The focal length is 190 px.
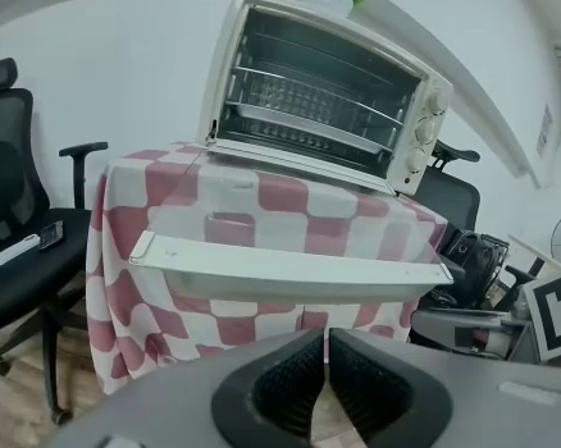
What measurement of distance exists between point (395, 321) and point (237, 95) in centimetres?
56.6

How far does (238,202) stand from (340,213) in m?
0.137

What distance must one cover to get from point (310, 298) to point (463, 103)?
1441 mm

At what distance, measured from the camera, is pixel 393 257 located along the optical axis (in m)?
0.317

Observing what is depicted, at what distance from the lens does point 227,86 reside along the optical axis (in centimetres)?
26.6

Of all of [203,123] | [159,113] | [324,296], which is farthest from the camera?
[159,113]

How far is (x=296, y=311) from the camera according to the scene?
0.328m

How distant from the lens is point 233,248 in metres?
0.149

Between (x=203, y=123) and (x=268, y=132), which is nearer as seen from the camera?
(x=203, y=123)

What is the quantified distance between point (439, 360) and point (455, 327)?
12.3 cm

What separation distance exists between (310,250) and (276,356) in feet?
0.696

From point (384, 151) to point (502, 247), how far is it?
51.3 centimetres

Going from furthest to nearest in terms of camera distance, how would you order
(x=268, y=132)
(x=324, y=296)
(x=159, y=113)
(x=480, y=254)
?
(x=159, y=113) → (x=480, y=254) → (x=268, y=132) → (x=324, y=296)

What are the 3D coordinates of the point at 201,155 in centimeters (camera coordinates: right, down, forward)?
(-12.7, -10.9, 30.3)

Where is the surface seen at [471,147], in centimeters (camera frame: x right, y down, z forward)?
(125.0, -56.2, 87.4)

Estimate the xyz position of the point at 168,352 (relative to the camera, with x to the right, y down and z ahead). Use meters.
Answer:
(-0.242, 0.254, 0.336)

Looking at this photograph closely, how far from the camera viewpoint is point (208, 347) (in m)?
0.343

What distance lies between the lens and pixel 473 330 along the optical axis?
10.0 cm

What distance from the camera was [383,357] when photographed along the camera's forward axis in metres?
0.062

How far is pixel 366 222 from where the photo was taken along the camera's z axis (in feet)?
0.908

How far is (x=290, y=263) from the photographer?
15.1cm

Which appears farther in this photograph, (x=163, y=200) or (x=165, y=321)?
(x=165, y=321)

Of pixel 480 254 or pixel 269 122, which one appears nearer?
pixel 269 122
